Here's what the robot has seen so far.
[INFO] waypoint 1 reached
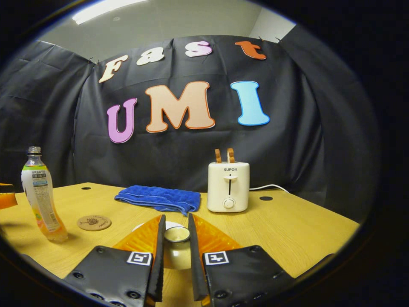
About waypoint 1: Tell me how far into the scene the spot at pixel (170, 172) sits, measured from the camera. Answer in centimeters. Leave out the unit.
76.7

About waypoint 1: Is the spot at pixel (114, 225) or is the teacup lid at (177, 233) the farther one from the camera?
spot at pixel (114, 225)

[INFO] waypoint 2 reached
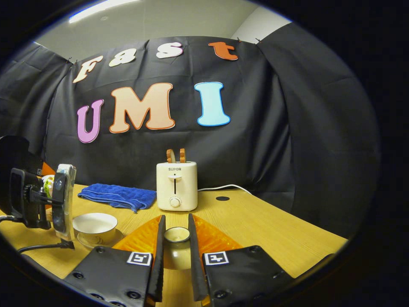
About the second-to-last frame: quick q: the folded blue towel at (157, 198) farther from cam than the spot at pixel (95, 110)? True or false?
False

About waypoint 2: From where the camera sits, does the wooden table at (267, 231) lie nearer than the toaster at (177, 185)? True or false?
True

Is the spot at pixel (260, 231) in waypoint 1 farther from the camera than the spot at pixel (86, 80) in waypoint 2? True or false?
False

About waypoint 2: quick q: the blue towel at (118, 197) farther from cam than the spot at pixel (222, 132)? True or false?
False

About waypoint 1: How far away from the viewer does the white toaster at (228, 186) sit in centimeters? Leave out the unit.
39.5

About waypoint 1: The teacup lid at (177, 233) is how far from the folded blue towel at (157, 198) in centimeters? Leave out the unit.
38.3

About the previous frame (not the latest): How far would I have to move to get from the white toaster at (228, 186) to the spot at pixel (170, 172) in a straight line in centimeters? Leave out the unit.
46.0

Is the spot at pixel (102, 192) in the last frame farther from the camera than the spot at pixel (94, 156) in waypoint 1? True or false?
False

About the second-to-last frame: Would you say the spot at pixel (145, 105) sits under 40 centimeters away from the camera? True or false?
False

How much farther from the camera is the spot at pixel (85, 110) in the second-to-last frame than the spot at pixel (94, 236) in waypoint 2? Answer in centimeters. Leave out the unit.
65.6

